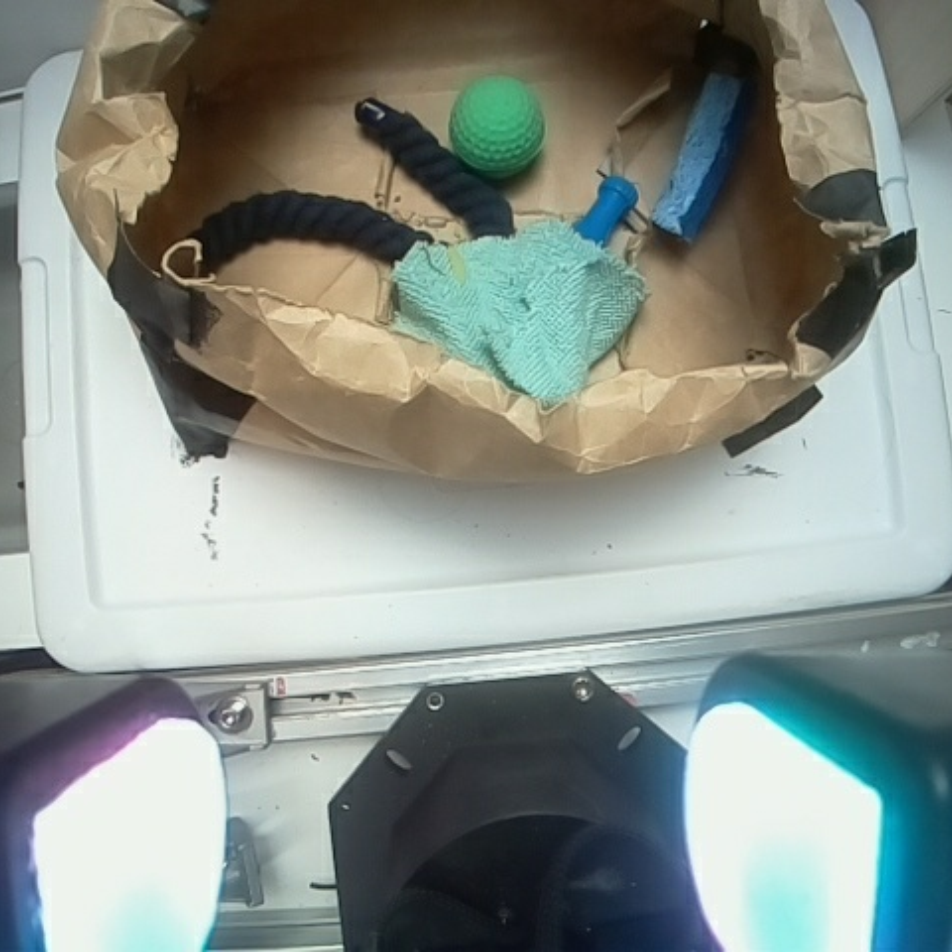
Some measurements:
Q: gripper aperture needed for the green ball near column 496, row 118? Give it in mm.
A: 40 millimeters
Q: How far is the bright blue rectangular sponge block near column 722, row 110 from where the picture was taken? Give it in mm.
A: 253 millimeters
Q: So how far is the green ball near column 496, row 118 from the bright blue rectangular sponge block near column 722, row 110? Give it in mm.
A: 92 millimeters
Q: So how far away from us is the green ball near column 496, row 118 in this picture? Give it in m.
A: 0.272 meters
